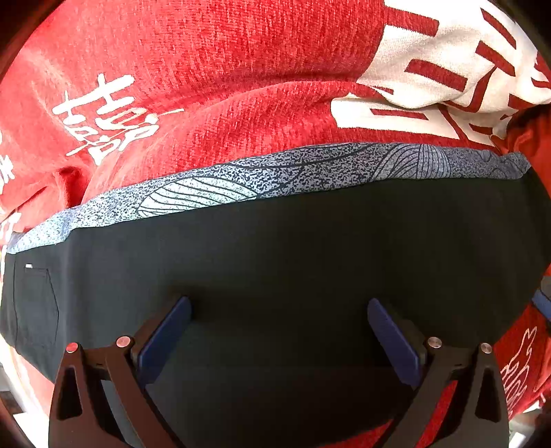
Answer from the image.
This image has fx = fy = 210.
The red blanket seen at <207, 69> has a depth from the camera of 0.129 metres.
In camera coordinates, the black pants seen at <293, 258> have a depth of 0.114 metres.
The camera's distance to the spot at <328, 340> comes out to 0.099 metres.
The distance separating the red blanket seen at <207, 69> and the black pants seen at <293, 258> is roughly 0.164 metres.
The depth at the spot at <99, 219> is 0.130 metres.
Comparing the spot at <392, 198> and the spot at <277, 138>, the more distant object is the spot at <277, 138>.
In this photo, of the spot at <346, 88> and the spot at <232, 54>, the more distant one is the spot at <346, 88>.
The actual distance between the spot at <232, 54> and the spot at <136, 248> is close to 0.162 metres.
